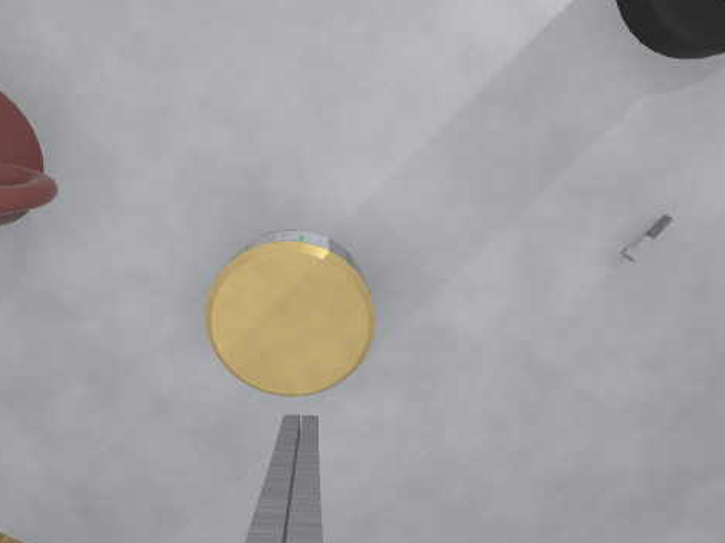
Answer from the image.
### From the camera's viewpoint, is the can @ (291,314) closer in than the bolt @ (647,239)? (Y/N)
Y.

### From the camera's viewpoint, is the spot at (294,51) closer in than the spot at (567,259)? (Y/N)
Y.

### From the camera's viewpoint, is the spot at (559,259) closer in than the spot at (308,308)? (Y/N)
N.

### What's the camera's distance to the spot at (348,362)? Round it.
19 centimetres.

### In this picture, how far from the camera is the spot at (183,122)? Round it.
18 centimetres.

### How much distance separates the camera from the spot at (33,25)? Round it.
17 centimetres.

### Could you work out the distance between the spot at (308,308) and the bolt @ (647,239)? Round it.
18 centimetres.

